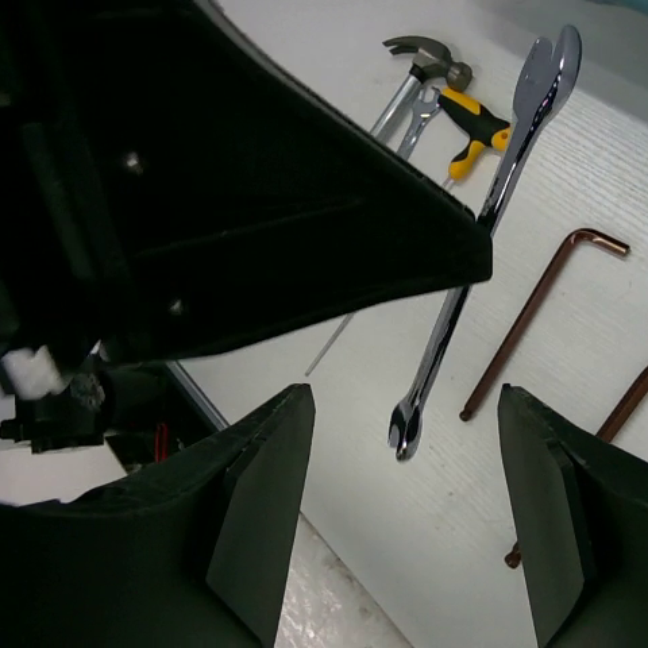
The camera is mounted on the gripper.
Suppose the hex key at column 604, row 242 and the smaller wrench at column 424, row 108 switched positions. On which side of the smaller wrench at column 424, row 108 would the hex key at column 604, row 242 then be, right or left?
[A] right
[B] left
B
If the hex key at column 604, row 242 is towed to the left on screen, is it being pulled toward the yellow-black T-handle driver at column 486, row 128?
[A] yes
[B] no
A
Is more or less of the silver wrench at column 550, row 73 found on the photo's left half than on its right half?
[A] less
[B] more
A
Suppose each object is pasted where the other one was. Is the smaller wrench at column 424, row 108 now to the left or right of the silver wrench at column 550, row 73?
[A] left
[B] right
B
